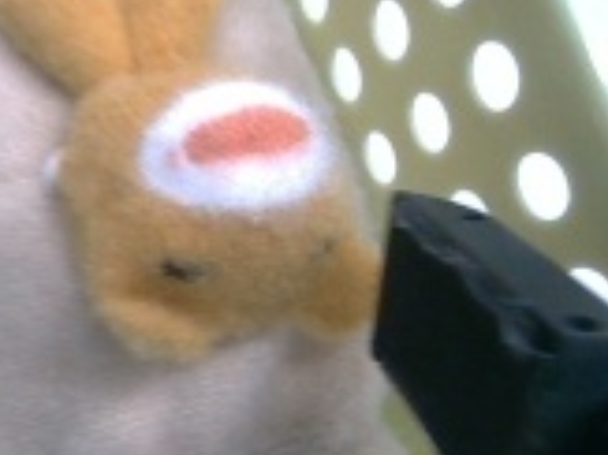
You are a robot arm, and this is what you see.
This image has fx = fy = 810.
Question: Checking: how far is the surface at (132, 367) from the perforated basket wall at (453, 31)? Don't use digits.
Answer: Six centimetres

Question: What's the depth to the perforated basket wall at (453, 31)? Don't use digits.
Answer: Twelve centimetres

Question: From this vantage point, how far off is the surface at (561, 404)? Don't use digits.
Answer: Eight centimetres

Question: Tell me how far into the scene the beige glove at (113, 441) sits, measured from the camera. Don't use digits.
Answer: Eleven centimetres

Question: Would you say the surface at (363, 20) sits under 30 centimetres away from the camera? Yes or no?
Answer: Yes

Question: Check the photo: how much farther is the surface at (378, 80) than the surface at (83, 266)? Don't use digits.
Answer: Three centimetres

Question: Say the depth of the surface at (486, 27). Don't use digits.
Answer: Eleven centimetres

